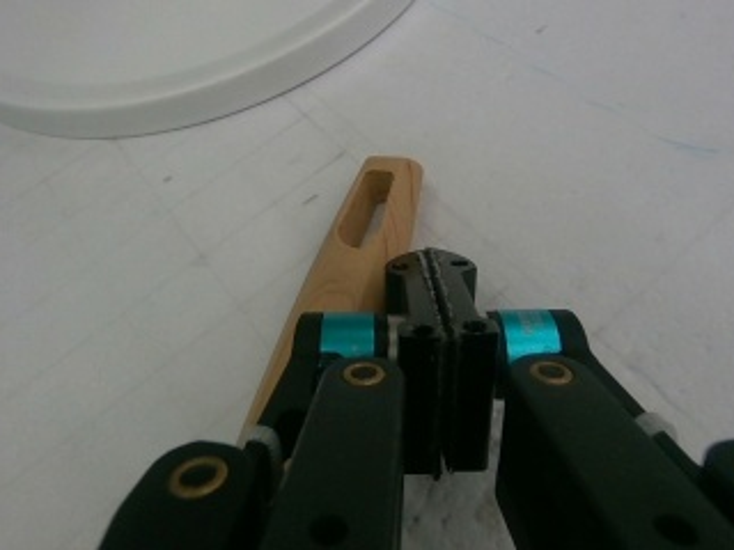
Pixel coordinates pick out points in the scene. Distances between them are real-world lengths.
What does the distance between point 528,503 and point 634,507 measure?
0.063 ft

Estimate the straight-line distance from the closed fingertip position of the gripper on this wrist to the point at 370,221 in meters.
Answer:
0.02

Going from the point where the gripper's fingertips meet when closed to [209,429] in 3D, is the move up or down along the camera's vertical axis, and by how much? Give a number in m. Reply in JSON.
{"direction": "down", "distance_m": 0.027}

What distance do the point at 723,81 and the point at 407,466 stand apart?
5.19 inches

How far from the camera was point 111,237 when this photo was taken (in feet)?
0.45

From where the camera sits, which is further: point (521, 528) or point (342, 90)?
point (342, 90)

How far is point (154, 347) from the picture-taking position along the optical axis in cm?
12.0

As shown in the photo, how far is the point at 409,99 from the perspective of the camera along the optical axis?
144 millimetres

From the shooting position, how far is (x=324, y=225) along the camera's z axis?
128 millimetres

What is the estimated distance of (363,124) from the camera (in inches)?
5.61

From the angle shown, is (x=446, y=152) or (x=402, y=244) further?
(x=446, y=152)

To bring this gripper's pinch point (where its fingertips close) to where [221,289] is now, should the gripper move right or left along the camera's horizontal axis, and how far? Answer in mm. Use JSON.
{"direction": "left", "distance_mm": 46}

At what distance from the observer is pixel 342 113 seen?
146 millimetres

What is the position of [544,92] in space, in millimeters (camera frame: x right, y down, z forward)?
(50, -51, 138)

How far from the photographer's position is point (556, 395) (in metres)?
0.06

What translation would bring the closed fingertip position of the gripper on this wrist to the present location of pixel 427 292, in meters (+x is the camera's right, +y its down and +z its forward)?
(0.000, -0.003, -0.027)

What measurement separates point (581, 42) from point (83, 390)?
0.16 metres

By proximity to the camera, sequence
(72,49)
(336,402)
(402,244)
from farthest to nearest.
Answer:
(72,49)
(402,244)
(336,402)

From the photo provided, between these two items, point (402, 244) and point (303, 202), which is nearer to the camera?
point (402, 244)

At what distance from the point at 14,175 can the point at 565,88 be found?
0.542ft

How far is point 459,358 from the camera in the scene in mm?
73

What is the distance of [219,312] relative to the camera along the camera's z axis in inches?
4.77

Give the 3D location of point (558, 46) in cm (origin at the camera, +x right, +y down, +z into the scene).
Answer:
(5.7, -6.7, 14.6)

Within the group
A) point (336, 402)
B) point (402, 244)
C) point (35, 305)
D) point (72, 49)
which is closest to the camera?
point (336, 402)

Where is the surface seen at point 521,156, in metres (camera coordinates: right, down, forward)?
(0.040, -0.031, 0.130)

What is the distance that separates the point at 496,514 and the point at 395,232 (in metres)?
0.06

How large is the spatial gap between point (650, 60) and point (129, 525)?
16.1 cm
